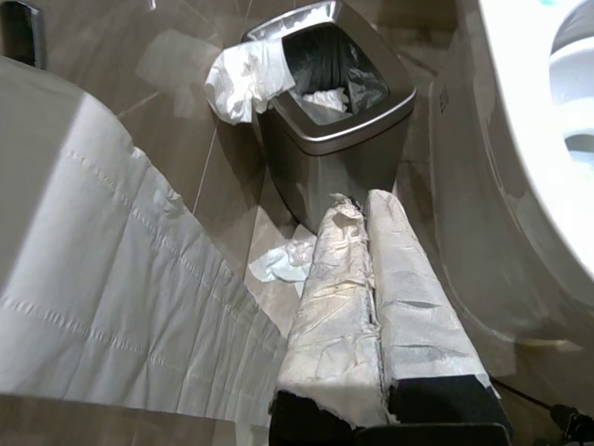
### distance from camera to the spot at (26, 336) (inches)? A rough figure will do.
5

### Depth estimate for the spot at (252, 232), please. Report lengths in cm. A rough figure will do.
80

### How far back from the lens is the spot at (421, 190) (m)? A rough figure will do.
0.84

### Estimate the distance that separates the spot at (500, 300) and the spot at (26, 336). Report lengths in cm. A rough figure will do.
67

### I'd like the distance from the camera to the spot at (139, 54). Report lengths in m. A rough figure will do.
0.37

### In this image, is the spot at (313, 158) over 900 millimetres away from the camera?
no

